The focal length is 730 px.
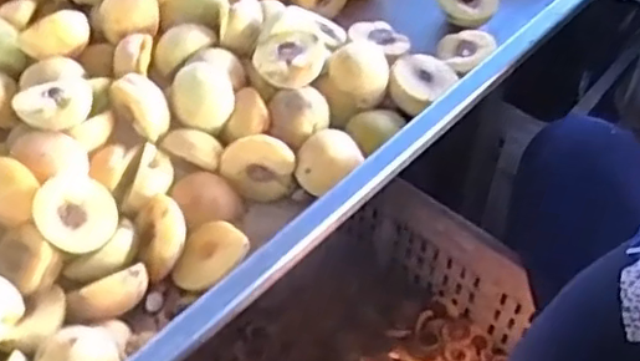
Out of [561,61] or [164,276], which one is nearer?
[164,276]

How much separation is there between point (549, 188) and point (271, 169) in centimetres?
29.4

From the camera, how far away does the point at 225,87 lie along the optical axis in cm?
63.6

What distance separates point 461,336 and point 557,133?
0.948 feet

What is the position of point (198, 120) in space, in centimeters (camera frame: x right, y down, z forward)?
(-10.6, -5.2, 64.0)

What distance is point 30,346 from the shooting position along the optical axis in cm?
51.5

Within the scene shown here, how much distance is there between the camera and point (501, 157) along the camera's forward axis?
3.124 ft

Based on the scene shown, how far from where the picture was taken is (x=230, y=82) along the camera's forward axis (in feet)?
2.10

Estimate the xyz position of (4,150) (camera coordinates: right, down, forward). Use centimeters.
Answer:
(-25.6, -2.5, 59.8)

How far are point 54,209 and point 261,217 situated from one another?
0.17 metres

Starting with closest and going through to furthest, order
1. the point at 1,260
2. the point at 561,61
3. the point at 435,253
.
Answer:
the point at 1,260 → the point at 435,253 → the point at 561,61

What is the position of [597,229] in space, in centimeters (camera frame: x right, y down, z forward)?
(29.6, 5.3, 78.1)

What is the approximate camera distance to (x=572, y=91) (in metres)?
0.94

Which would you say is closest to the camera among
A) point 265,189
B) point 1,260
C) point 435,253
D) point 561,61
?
point 1,260

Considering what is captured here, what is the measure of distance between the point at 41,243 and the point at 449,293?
1.574 ft

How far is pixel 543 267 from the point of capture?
2.791 ft

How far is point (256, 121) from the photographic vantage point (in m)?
0.63

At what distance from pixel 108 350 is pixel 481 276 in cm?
42.8

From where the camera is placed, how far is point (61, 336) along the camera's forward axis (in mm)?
507

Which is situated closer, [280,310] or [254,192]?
[254,192]

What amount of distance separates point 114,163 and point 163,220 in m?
0.07

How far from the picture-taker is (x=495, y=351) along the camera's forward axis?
0.85m
